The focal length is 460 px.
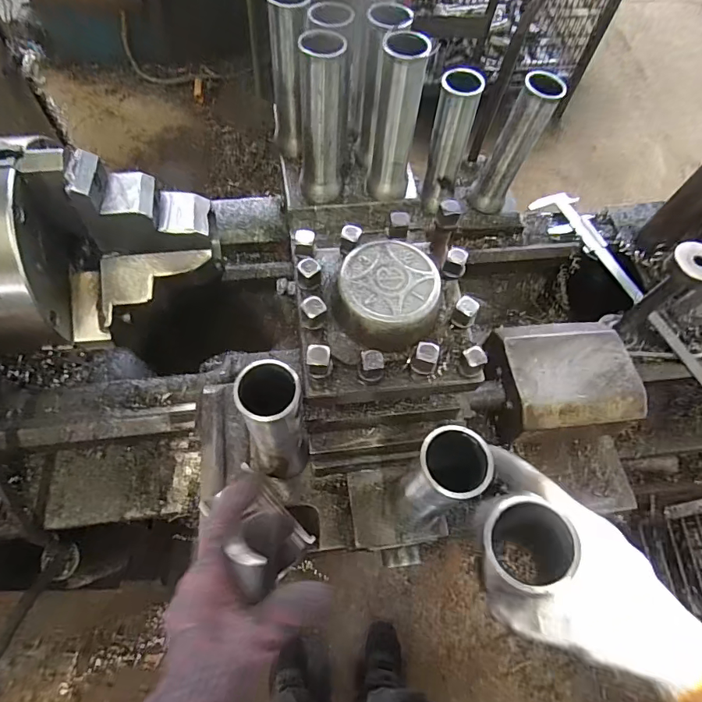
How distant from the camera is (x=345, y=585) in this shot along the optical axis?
1.260 metres

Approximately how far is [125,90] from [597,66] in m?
2.249

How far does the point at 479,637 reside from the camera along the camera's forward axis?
47.53 inches

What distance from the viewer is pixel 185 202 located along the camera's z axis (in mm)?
468

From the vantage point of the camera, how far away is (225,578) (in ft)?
1.040

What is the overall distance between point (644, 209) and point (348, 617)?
3.839 feet

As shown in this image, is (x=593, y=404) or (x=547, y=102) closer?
(x=593, y=404)

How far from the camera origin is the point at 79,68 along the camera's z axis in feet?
6.541

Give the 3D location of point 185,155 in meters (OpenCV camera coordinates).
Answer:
(-0.685, -0.807, 1.886)

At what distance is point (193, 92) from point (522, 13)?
1.429 m

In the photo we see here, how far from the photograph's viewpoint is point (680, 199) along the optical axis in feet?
2.047

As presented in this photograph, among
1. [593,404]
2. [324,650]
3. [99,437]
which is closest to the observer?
[593,404]

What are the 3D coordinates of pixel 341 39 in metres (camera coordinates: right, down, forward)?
(-0.010, -0.317, 0.464)

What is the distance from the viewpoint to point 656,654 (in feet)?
0.928

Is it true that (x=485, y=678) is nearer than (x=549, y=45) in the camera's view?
Yes

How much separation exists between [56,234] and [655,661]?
1.877 ft

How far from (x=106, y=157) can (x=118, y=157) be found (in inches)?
1.93

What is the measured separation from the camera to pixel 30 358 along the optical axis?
2.135 feet

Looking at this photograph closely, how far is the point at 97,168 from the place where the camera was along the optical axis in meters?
0.419

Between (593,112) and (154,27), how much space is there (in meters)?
1.983

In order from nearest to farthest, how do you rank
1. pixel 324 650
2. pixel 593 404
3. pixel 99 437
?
pixel 593 404, pixel 99 437, pixel 324 650

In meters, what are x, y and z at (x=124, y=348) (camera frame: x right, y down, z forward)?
(-0.344, -0.004, 0.694)

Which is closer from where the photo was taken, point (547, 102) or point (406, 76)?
point (406, 76)
